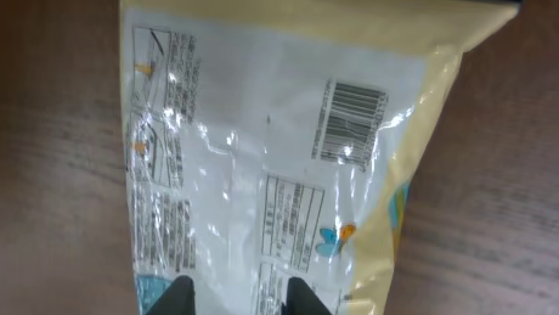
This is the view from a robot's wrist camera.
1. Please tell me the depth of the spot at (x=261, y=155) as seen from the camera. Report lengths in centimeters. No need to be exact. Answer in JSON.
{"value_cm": 14}
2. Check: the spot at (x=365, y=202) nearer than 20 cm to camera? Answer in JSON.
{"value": true}
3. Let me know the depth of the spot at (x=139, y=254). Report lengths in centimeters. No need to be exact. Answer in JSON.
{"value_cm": 18}
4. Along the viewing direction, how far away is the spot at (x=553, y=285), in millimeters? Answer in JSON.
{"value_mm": 170}
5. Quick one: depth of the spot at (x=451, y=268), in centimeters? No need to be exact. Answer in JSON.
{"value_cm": 18}
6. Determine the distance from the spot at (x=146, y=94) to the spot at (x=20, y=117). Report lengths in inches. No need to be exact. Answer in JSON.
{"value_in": 4}
